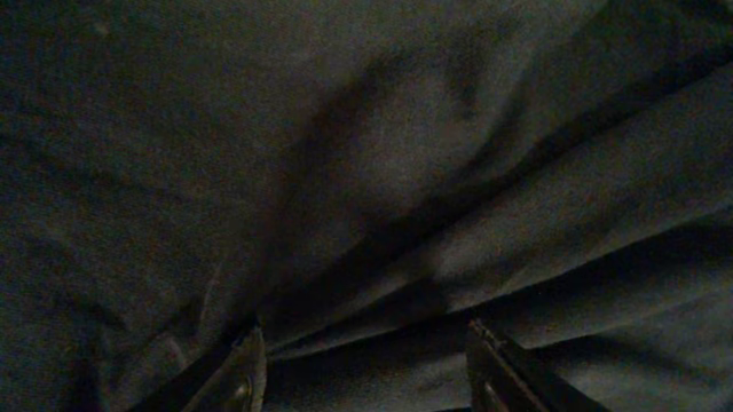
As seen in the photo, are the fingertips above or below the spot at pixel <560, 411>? above
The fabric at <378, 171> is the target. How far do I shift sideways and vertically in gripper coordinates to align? 0.4 cm right, 3.7 cm up
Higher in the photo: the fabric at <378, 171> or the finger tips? the fabric at <378, 171>
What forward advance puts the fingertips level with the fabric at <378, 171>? approx. 2.2 cm
